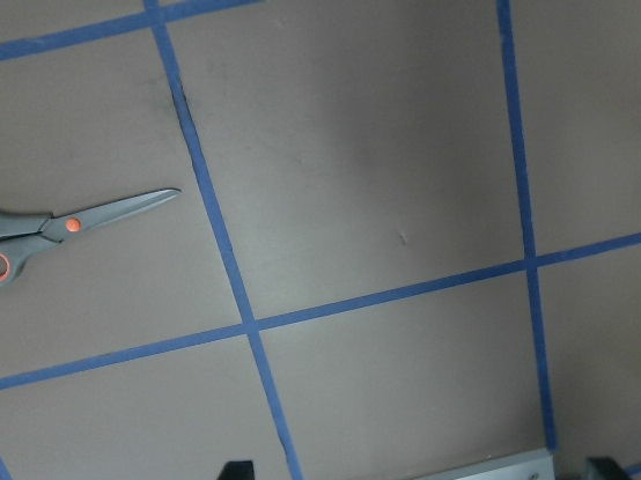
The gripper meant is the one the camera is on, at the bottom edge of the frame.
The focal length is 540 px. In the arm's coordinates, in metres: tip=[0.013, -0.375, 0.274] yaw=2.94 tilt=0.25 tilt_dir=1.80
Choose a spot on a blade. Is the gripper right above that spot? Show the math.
Blade: at (60, 228)
Where the gripper would land: (350, 237)
Offset right in the image ≈ -0.216 m
Offset up in the image ≈ 0.017 m
Image right, in the arm's axes = (cos(yaw), sin(yaw)) = (cos(2.94), sin(2.94)) = (-0.980, 0.200)
Image up, in the arm's axes = (-sin(yaw), cos(yaw)) = (-0.200, -0.980)
Move = offset right · image right + offset up · image up = -0.216 · (-0.980, 0.200) + 0.017 · (-0.200, -0.980) = (0.208, -0.060) m
Goal = tip + move = (0.013, -0.375) + (0.208, -0.060) = (0.221, -0.435) m
Distance to move = √(0.208² + (-0.060)²) = 0.216 m
Lined up (within 0.02 m)? 0.216 ≥ 0.02, so no
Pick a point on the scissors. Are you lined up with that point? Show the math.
Scissors: at (27, 236)
Where the gripper would land: (350, 237)
Offset right in the image ≈ -0.239 m
Offset up in the image ≈ 0.012 m
Image right, in the arm's axes = (cos(yaw), sin(yaw)) = (cos(2.94), sin(2.94)) = (-0.980, 0.200)
Image up, in the arm's axes = (-sin(yaw), cos(yaw)) = (-0.200, -0.980)
Move = offset right · image right + offset up · image up = -0.239 · (-0.980, 0.200) + 0.012 · (-0.200, -0.980) = (0.232, -0.060) m
Goal = tip + move = (0.013, -0.375) + (0.232, -0.060) = (0.245, -0.435) m
Distance to move = √(0.232² + (-0.060)²) = 0.240 m
Lined up (within 0.02 m)? 0.240 ≥ 0.02, so no
